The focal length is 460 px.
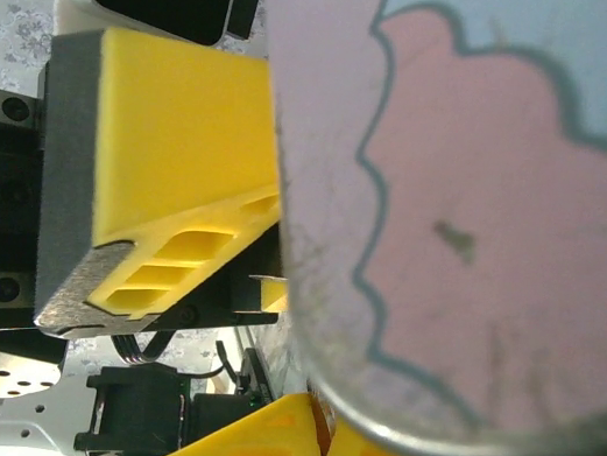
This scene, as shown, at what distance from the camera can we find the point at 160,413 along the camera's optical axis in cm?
37.1

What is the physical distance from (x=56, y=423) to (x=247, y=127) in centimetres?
36.4

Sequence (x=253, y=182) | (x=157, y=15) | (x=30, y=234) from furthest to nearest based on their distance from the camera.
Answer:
(x=157, y=15) > (x=30, y=234) > (x=253, y=182)

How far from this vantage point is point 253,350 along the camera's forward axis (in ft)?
1.652

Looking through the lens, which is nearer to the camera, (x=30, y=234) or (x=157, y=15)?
(x=30, y=234)

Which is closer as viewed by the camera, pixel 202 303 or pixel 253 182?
pixel 253 182

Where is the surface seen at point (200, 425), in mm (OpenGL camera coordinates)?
(-89, -172, -391)

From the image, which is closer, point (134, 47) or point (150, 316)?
point (134, 47)

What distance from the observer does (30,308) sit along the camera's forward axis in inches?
4.62

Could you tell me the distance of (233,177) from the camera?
6.7 centimetres

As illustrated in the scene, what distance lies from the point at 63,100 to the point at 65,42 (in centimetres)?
1.0

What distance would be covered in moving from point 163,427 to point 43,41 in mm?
481

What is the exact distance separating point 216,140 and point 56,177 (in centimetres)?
3.2

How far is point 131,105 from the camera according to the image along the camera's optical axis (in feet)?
0.223

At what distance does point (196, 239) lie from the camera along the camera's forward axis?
0.081 metres

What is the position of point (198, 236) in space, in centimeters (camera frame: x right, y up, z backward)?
(-1.9, -0.2, -8.2)

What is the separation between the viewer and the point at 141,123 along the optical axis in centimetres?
6.8

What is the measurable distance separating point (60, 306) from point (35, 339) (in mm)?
143

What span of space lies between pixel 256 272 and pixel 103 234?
6.6 cm

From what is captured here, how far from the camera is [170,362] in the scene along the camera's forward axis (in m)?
0.710

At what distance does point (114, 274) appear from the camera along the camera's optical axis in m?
0.078

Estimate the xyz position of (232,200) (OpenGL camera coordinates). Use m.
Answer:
(-0.010, 0.004, -0.067)

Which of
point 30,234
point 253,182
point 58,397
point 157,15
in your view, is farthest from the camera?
point 58,397
